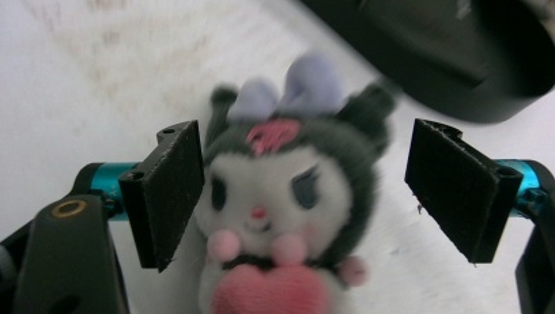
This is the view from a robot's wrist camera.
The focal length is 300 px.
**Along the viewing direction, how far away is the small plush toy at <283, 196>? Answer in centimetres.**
10.3 centimetres.

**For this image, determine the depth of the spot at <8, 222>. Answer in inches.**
4.5 inches.

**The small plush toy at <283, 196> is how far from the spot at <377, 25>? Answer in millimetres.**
136 millimetres.

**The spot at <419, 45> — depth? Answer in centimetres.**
19.7 centimetres.

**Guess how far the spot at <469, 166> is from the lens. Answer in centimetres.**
8.1 centimetres.

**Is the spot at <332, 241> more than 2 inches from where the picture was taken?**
Yes.

